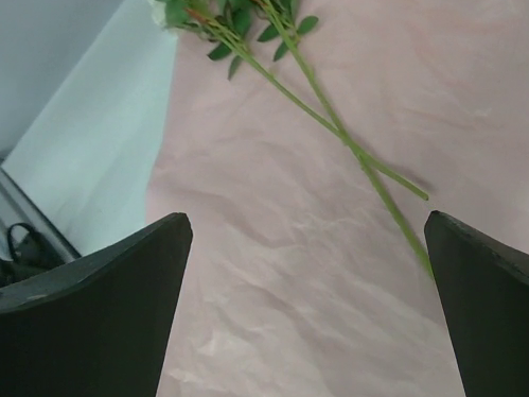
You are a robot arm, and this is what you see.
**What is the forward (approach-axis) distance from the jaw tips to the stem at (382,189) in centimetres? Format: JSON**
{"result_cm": 12.7}

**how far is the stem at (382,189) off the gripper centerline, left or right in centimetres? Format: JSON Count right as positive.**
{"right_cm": 6.3}

